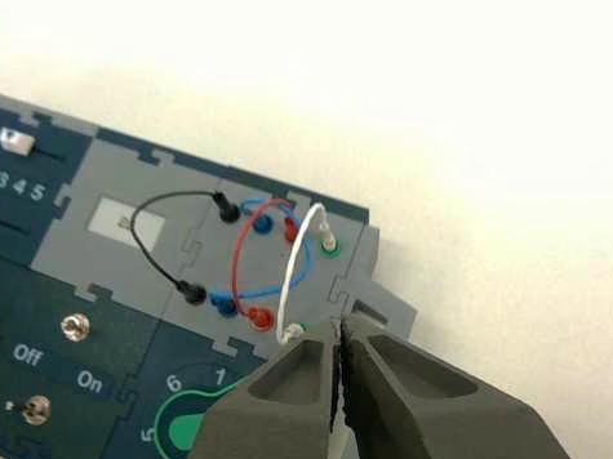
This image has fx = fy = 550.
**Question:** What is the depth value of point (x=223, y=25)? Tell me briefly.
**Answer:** It's 512 mm away.

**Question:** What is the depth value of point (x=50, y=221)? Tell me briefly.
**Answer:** It's 368 mm away.

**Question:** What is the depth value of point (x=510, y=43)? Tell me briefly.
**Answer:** It's 475 mm away.

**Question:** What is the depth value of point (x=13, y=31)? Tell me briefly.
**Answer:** It's 538 mm away.

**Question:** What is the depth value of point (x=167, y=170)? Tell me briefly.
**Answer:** It's 371 mm away.

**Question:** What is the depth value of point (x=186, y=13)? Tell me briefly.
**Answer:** It's 520 mm away.

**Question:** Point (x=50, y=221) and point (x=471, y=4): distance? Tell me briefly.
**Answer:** Close to 394 mm.

